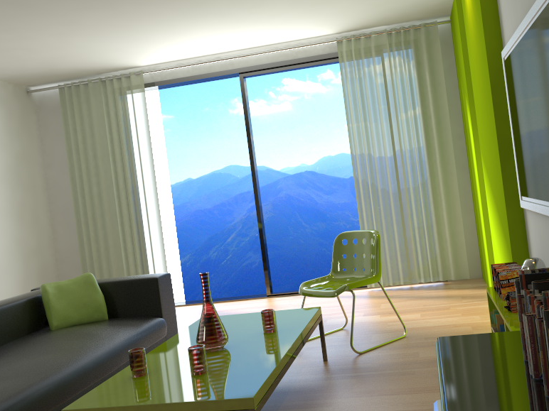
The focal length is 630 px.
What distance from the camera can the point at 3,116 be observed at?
6692 mm

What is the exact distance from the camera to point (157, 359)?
324 cm

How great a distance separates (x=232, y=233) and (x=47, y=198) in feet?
19.5

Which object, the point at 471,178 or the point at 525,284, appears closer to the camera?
the point at 525,284

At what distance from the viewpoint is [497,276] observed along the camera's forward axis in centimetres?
344

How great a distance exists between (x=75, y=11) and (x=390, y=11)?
2.74 meters

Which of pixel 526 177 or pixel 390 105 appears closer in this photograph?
pixel 526 177

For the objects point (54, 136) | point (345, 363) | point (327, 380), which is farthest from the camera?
point (54, 136)

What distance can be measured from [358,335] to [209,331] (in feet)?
5.55

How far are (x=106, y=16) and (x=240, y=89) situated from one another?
8068 millimetres

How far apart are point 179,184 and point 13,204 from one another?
6.08m

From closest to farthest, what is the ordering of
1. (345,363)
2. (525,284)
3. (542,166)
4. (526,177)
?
1. (525,284)
2. (542,166)
3. (526,177)
4. (345,363)

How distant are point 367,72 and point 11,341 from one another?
404cm

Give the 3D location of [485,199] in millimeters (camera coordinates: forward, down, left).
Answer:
(5371, -55, -1822)

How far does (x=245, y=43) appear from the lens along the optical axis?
6.31m

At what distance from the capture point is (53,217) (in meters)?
7.30

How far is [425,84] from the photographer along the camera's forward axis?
6202 mm

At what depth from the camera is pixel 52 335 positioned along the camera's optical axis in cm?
410

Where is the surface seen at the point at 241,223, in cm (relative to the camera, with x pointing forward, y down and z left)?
(1298, 36, 67)

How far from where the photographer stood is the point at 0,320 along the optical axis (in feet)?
13.2

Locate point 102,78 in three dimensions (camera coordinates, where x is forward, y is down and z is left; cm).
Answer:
(694, -139, 187)

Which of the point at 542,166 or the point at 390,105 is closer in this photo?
the point at 542,166

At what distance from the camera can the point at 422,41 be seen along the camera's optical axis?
242 inches
